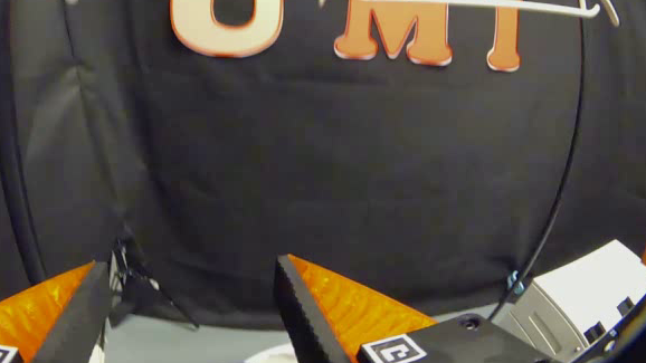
Tell me the distance from the viewpoint to pixel (53, 169).
=> 26.4 inches
distance pixel (244, 137) and pixel (164, 336)
=> 34.6 inches
What is the true 3D distance from pixel (323, 309) to pixel (53, 169)?
=> 33.0 inches
Pixel (244, 137) is how far from the camera?
=> 37.3 inches
Please report the distance between the lens and pixel (141, 245).
=> 40.8 inches
distance camera pixel (264, 31)
=> 31.9 inches
What's the distance between pixel (264, 31) and pixel (373, 251)?
=> 33.0 inches
In terms of depth, which comes first from the camera: pixel (373, 251) or pixel (323, 309)?
=> pixel (323, 309)
